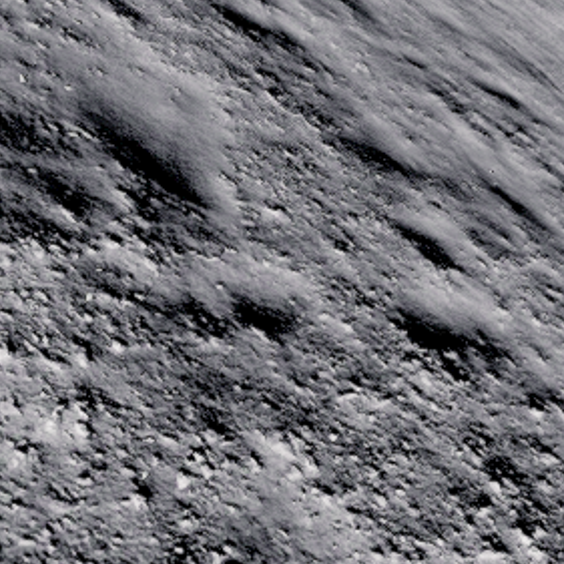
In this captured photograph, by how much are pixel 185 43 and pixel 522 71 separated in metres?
7.22

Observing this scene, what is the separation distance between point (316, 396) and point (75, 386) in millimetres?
1325

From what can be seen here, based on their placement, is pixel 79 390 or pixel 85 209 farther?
pixel 85 209

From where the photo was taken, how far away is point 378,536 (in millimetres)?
3295

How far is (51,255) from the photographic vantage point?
3.50 meters

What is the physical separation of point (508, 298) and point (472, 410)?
1510mm

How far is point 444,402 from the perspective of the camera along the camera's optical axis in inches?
164

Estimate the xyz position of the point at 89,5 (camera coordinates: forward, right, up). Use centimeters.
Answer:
(546, -168, 244)

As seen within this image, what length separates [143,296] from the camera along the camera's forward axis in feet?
11.8

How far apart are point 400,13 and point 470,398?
7430 millimetres

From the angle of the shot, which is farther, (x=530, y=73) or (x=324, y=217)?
(x=530, y=73)

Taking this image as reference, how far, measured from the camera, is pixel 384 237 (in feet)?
16.8

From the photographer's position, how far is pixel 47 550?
2.58 metres

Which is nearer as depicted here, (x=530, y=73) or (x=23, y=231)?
(x=23, y=231)

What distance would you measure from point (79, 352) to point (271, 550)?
128 cm

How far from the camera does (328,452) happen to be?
3.49 metres

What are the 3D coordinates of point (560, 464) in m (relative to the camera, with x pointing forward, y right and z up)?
(4.28, 1.83, -1.17)

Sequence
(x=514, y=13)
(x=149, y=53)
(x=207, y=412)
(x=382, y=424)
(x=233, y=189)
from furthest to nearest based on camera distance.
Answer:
1. (x=514, y=13)
2. (x=149, y=53)
3. (x=233, y=189)
4. (x=382, y=424)
5. (x=207, y=412)

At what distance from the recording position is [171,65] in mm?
5417

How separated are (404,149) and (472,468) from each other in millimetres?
3525

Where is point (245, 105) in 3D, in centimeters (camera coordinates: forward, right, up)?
(554, -31, 158)

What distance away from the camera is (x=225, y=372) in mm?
3527

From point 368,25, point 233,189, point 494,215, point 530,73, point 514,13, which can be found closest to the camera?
point 233,189
